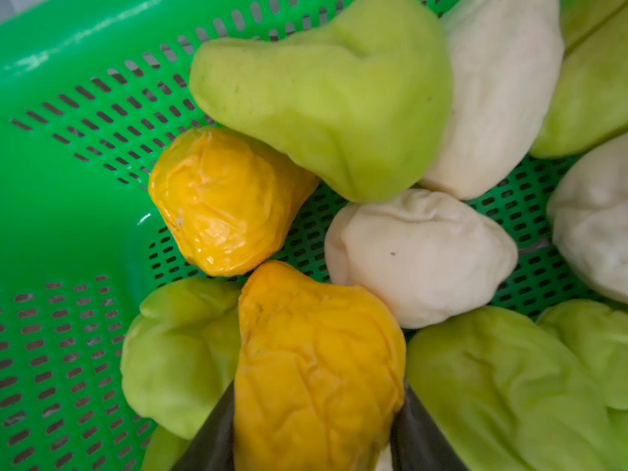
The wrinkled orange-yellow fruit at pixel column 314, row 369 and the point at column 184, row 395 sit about 0.065 meters from each other.
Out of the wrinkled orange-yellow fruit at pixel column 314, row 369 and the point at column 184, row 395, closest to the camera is the wrinkled orange-yellow fruit at pixel column 314, row 369.
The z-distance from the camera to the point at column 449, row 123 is 0.100 meters.
